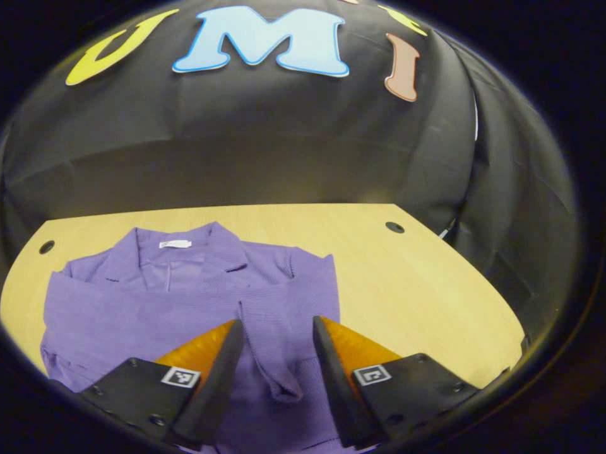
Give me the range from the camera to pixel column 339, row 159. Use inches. 19.5 in.
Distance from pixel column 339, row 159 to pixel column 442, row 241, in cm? It comes to 37.6 cm.
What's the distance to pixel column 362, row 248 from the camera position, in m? Somewhere near 0.380 m.
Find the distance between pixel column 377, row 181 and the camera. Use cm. It's about 57.9 cm away.
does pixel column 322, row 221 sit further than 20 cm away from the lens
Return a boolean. true
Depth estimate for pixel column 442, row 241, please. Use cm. Maybe 45.5 cm.
